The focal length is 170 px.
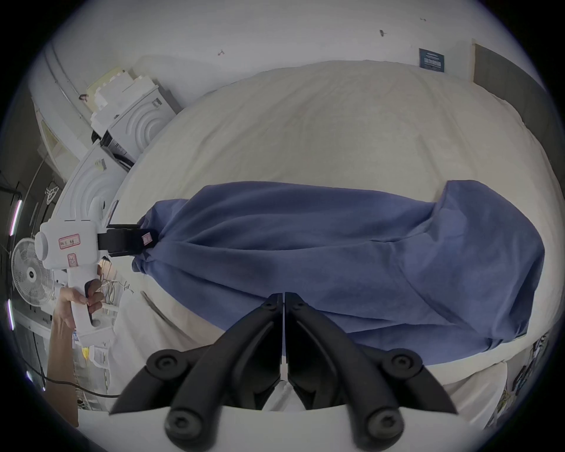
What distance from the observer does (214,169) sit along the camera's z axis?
28.7 cm

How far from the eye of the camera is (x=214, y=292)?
0.597ft

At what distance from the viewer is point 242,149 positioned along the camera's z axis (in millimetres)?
286

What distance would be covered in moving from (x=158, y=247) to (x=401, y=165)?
39.0cm

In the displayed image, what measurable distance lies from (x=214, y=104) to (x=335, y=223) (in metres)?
0.764

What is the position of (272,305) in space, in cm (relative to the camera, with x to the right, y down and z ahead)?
(-0.6, 4.5, 8.8)

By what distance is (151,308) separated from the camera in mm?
230

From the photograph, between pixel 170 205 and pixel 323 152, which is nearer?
pixel 323 152

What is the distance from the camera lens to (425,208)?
5.26 inches

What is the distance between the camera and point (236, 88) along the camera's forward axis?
622 millimetres

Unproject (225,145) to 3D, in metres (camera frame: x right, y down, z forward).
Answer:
(-0.121, -0.170, 0.315)

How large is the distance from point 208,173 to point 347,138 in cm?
25.2

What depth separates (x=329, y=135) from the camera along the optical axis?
0.764 ft

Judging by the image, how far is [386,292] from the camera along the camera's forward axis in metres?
0.122

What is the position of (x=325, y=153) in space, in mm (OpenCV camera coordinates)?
(61, -103, 219)

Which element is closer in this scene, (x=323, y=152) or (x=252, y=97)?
(x=323, y=152)

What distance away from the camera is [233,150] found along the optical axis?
29.5cm

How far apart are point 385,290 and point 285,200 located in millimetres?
142

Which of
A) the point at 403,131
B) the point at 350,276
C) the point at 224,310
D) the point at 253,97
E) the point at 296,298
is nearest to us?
the point at 296,298

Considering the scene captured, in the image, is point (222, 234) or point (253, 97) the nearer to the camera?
point (222, 234)

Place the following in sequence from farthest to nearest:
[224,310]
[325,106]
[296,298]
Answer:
1. [325,106]
2. [224,310]
3. [296,298]

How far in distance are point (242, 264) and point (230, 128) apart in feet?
1.127

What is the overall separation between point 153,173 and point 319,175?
0.545 meters
